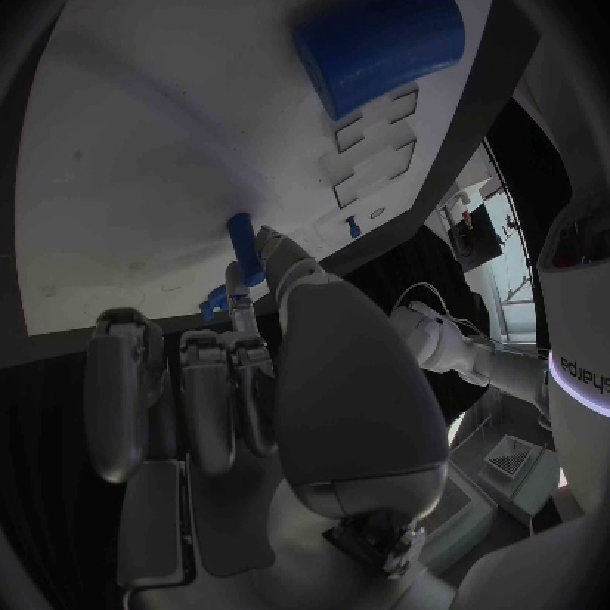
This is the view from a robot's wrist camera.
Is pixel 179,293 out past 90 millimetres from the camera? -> Yes.
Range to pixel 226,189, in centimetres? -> 9.7 centimetres.
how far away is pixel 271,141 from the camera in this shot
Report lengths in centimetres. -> 9.2 centimetres.
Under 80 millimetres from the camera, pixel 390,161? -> No.
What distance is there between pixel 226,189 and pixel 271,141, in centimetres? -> 3.2 centimetres.
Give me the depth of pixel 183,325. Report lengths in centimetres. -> 33.9 centimetres.
